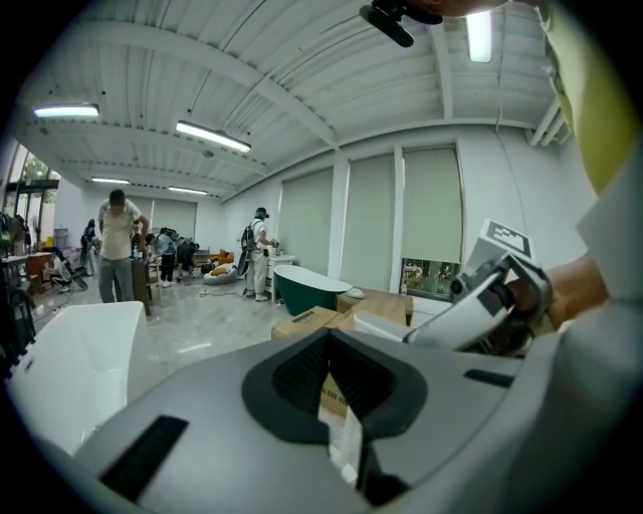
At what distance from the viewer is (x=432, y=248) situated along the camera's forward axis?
1700mm

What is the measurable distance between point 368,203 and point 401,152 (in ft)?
2.989

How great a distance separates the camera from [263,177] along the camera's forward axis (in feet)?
11.140

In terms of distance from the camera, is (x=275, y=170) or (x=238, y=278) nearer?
(x=275, y=170)

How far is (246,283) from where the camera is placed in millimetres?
2655

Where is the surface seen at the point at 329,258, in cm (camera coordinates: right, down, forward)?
(8.1, 4.2, 251.8)

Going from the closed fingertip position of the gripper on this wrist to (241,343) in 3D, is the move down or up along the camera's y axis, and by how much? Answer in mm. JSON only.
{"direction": "down", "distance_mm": 856}

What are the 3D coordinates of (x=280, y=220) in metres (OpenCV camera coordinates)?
(-1.013, -0.836, 3.423)

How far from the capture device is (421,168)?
1711 millimetres

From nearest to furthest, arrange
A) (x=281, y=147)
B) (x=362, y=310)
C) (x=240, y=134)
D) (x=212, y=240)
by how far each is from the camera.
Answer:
(x=362, y=310) < (x=240, y=134) < (x=281, y=147) < (x=212, y=240)

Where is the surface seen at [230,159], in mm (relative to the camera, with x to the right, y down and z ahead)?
(-1938, -2014, 2537)

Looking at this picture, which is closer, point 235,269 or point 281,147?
point 281,147

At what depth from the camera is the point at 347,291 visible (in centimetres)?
165.6

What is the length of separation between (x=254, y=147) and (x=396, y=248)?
10.199 feet

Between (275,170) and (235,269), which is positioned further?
(235,269)

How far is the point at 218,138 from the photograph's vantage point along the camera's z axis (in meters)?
1.608

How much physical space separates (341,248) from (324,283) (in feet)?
2.046

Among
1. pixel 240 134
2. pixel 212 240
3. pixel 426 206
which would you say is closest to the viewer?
pixel 426 206

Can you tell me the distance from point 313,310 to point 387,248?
136.8 centimetres

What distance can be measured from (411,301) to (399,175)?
5.467 feet

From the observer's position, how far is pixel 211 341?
1244 millimetres

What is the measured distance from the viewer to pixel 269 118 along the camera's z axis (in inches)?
68.00

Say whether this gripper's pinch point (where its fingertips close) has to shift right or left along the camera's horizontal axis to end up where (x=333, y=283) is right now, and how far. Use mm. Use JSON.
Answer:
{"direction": "right", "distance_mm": 125}

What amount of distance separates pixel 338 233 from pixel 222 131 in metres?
2.409

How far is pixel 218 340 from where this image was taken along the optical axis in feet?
4.232

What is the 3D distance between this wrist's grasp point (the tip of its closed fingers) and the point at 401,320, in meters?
0.898

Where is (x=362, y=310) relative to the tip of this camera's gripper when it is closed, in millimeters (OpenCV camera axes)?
(245, 312, 851)
